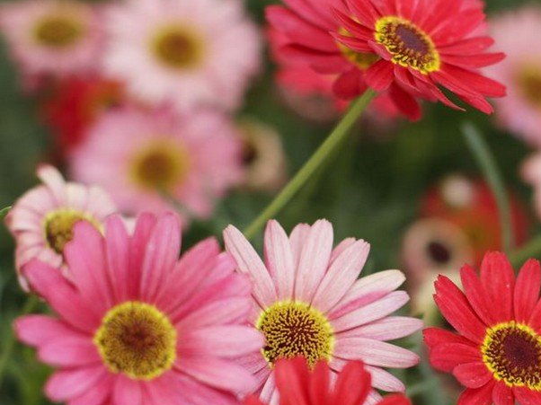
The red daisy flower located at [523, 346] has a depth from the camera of 296 mm.
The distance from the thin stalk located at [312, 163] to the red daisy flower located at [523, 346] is 61 mm.
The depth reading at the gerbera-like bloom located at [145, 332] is 277 mm.
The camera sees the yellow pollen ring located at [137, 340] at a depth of 275 mm.
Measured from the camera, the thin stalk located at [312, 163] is 309 mm away.
